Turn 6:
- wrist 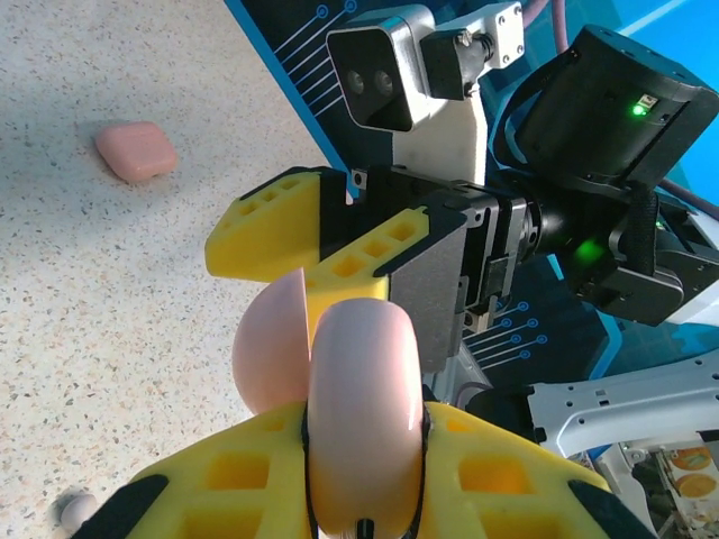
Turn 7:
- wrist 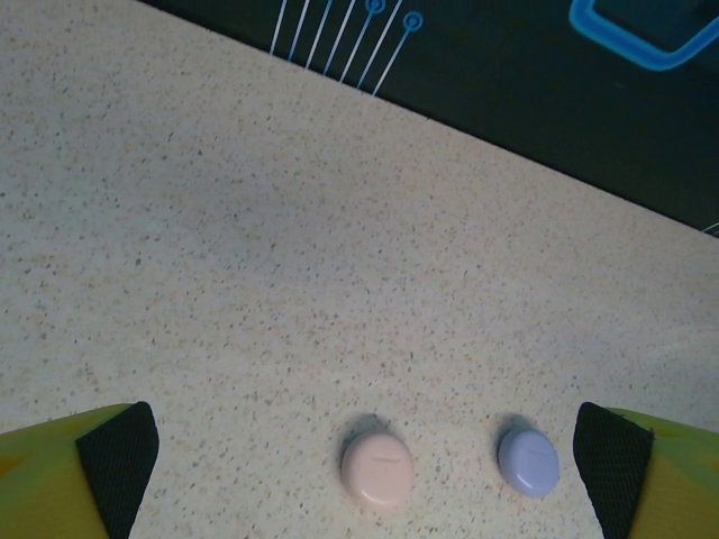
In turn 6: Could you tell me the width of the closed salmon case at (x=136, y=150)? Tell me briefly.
Around 5.5 cm, I'd say.
